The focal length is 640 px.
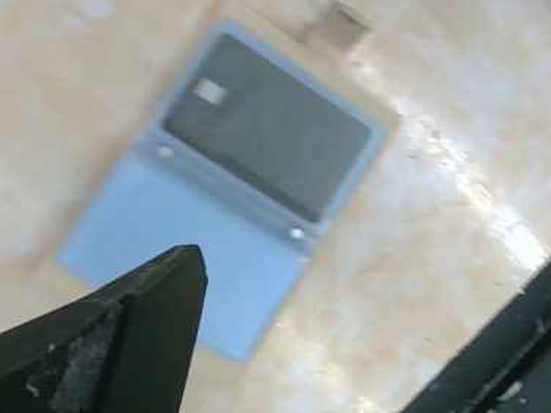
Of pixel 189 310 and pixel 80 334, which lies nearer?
pixel 80 334

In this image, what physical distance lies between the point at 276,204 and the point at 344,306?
2.45 inches

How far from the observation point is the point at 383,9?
0.316 m

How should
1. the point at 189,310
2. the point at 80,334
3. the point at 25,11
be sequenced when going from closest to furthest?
1. the point at 80,334
2. the point at 189,310
3. the point at 25,11

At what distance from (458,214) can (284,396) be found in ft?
0.414

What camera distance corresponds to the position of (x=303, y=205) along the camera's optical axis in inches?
12.07

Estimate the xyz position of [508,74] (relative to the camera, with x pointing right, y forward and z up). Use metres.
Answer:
(0.124, 0.323, 0.070)

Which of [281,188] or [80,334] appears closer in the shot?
[80,334]

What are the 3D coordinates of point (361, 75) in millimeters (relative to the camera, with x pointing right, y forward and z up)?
(43, 316, 65)

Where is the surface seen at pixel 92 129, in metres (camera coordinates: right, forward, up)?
(-0.082, 0.304, 0.036)

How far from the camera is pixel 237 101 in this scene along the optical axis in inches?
11.89

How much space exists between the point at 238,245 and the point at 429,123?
11.4cm

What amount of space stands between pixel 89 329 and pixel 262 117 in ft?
0.703

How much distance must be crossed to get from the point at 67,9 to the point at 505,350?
27.4 cm

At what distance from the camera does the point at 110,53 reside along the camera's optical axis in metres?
0.304

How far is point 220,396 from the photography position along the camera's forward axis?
31.4cm

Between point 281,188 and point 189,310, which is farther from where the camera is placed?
point 281,188

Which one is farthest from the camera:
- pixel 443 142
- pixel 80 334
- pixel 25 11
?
pixel 443 142

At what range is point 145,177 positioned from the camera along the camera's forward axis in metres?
0.298

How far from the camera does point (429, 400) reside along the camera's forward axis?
12.84 inches

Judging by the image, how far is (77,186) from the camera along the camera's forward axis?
0.999 feet

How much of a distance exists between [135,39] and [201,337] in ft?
0.462

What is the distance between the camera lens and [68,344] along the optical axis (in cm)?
9.3
